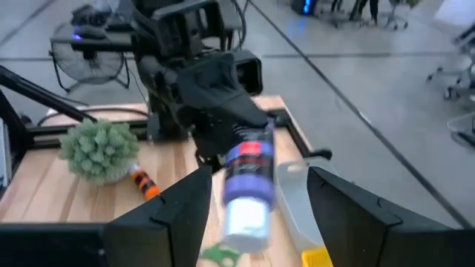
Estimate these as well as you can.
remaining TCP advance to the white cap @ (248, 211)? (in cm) About 1.6 cm.
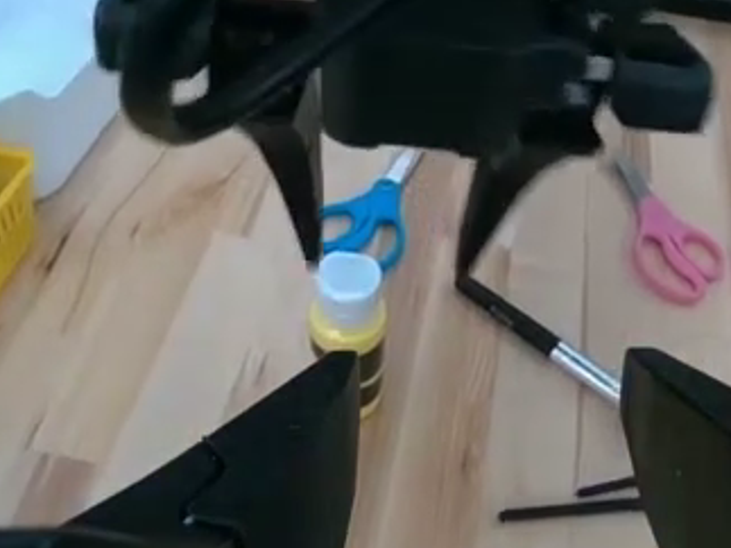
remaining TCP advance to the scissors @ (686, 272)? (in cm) About 31.5 cm.
